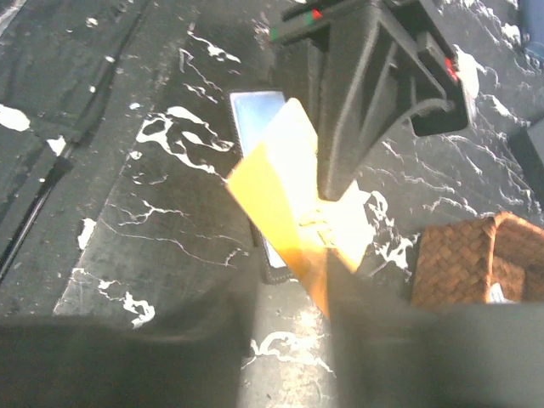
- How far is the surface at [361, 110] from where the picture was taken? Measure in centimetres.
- Estimated at 16.7 centimetres.
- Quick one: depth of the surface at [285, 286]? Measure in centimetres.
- Looks like 28.4 centimetres.
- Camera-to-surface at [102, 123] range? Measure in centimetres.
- The camera is 26.5 centimetres from the surface at [102, 123].
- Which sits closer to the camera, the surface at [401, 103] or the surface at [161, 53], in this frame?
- The closer one is the surface at [401, 103].
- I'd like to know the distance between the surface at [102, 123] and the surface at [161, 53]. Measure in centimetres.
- Looks like 7.2 centimetres.
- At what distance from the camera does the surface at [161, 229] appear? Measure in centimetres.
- 26.0 centimetres.
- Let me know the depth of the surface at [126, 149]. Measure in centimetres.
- The camera is 26.5 centimetres from the surface at [126, 149].
